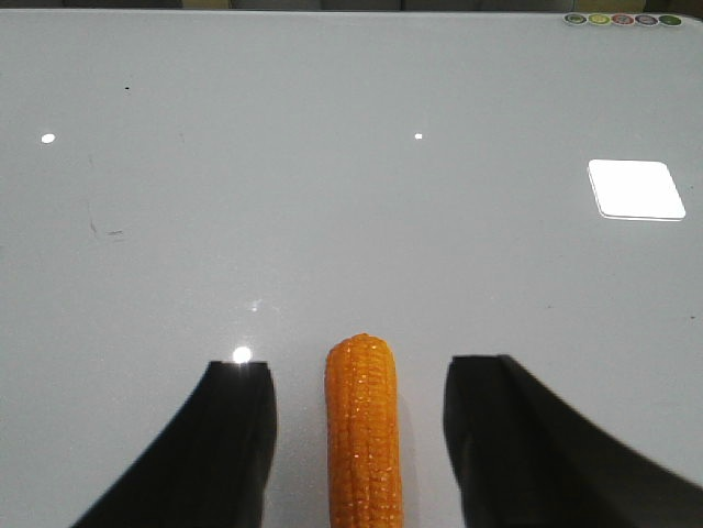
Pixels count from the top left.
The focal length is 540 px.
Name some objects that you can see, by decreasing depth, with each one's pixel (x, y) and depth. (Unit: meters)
white square: [622, 189]; 0.481 m
orange corn cob: [360, 381]; 0.316 m

